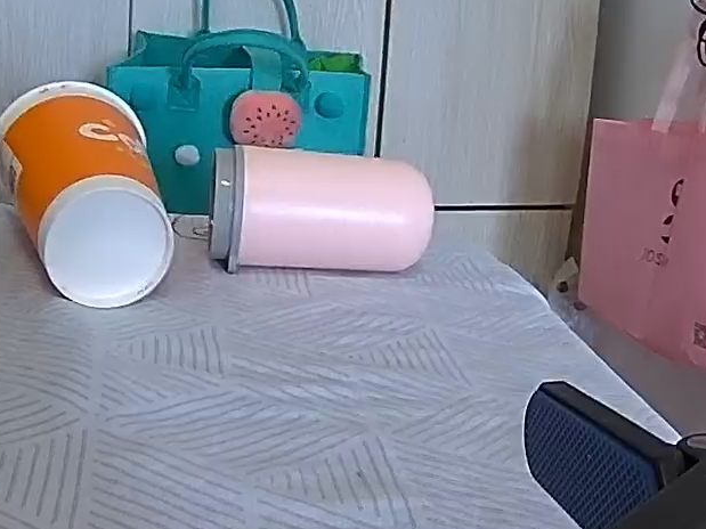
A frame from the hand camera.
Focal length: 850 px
If x increases rightward in the image, is the image x of the orange paper cup minus the image x of the pink tumbler positive or negative?
Negative
To tow the orange paper cup further from the centre of the photo, which side of it should the rope be tied to, left or right?
Left
Would a gripper entering from the left border of the photo reach the pink bag at pixel (679,216) sooner than one entering from the right border?
No
